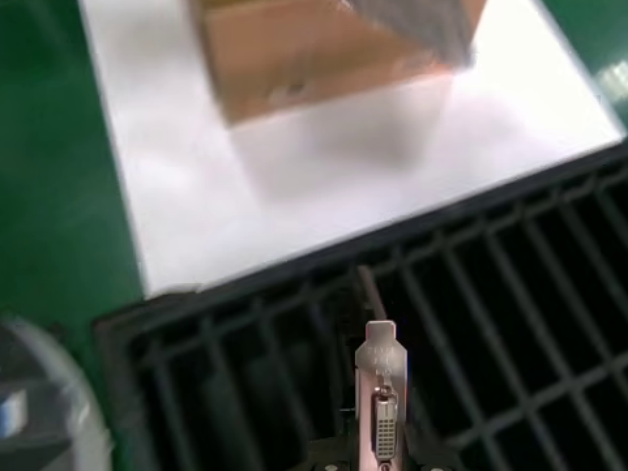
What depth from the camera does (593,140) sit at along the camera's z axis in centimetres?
61.3

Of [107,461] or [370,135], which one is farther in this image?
[107,461]

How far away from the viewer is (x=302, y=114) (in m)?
0.615

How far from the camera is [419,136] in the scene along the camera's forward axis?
0.607 meters

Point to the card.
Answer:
(379, 418)

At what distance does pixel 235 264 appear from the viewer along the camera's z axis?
21.17 inches

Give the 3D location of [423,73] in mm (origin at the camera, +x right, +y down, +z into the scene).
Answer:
(138, -203, 636)

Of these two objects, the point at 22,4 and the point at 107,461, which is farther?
the point at 22,4

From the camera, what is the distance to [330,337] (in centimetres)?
38.9

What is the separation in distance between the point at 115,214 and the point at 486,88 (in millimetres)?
945

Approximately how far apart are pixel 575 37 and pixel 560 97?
4.139 feet

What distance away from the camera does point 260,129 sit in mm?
605

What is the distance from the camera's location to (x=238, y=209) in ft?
1.846

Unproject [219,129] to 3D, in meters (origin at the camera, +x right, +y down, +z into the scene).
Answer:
(-0.108, -0.122, 0.603)

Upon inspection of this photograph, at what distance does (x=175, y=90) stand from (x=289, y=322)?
360 mm

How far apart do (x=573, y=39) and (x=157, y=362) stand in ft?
5.847

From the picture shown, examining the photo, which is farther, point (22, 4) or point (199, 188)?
point (22, 4)

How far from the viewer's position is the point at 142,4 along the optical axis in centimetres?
68.6
